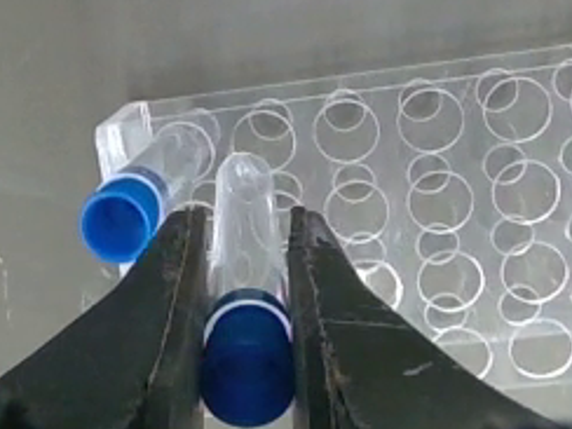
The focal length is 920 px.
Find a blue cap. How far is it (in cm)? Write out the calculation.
Position in the image: (249, 352)
Edges: (248, 296), (248, 427)
Apparent span = 427 - 296 = 131 px
Real span: about 1.7 cm
Depth = focal length * real span / apparent span = 920 * 1.7 / 131 = 11.9 cm
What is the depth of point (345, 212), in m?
0.241
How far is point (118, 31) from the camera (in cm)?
24.1
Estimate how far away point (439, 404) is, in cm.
7.4
